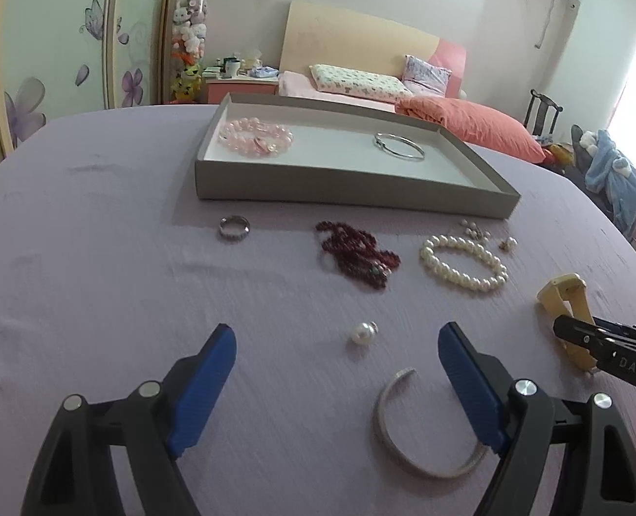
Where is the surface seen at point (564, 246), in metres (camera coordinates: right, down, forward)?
(0.318, -0.013, 0.292)

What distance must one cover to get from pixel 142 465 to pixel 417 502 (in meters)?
0.119

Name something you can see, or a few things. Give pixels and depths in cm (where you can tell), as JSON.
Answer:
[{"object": "pearl bracelet", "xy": [463, 261]}, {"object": "pearl earring", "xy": [362, 333], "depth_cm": 15.6}, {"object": "silver ring", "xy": [233, 227]}, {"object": "pink bead bracelet", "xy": [255, 137]}, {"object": "thin silver bangle", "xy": [398, 145]}, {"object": "silver cuff bangle", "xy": [413, 429]}]

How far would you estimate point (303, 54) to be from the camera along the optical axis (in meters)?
1.768

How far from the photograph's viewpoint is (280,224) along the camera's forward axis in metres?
0.221

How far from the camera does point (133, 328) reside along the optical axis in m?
0.138

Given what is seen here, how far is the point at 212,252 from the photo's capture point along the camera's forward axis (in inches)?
7.43

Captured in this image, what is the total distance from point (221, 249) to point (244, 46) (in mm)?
2176

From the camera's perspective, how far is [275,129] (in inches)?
12.91

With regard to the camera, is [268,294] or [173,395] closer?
[173,395]

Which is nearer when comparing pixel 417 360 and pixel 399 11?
pixel 417 360

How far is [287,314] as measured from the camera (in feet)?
0.544

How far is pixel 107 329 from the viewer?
0.134m

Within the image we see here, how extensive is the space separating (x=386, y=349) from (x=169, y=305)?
0.124 metres

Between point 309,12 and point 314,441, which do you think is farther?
point 309,12

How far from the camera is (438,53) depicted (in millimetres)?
1853

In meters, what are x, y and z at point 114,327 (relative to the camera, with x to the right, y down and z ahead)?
(-0.113, 0.039, 0.136)

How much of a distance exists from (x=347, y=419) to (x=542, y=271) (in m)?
0.249
